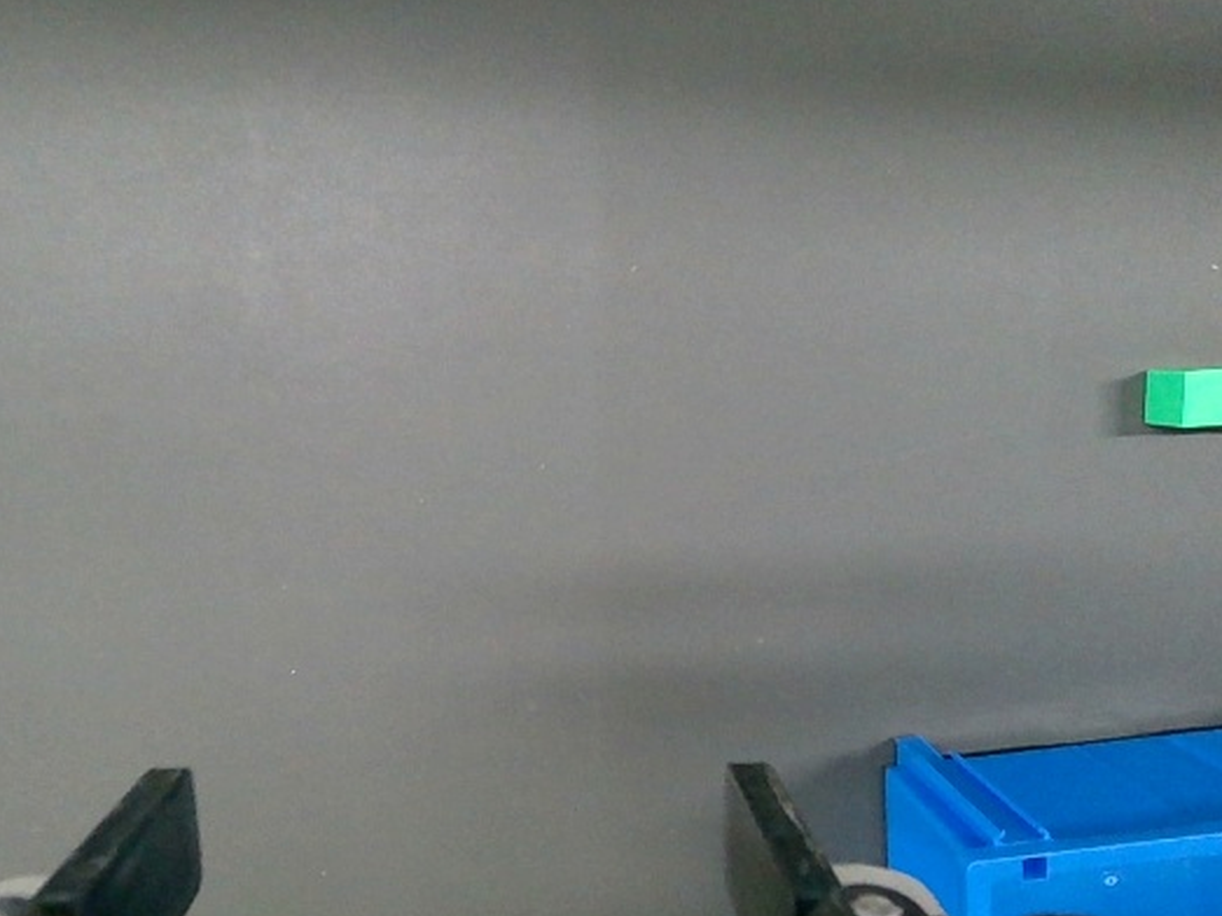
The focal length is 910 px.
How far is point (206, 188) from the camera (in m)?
0.550
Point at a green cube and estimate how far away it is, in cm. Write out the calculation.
Position in the image: (1185, 398)
Opposite edges: (1193, 370), (1193, 428)
Apparent span = 428 - 370 = 58 px
True span ≈ 3.6 cm
Distance from the camera = focal length · true span / apparent span = 910 · 3.6 / 58 = 56.5 cm
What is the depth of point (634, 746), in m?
0.609
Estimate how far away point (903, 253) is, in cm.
56.7
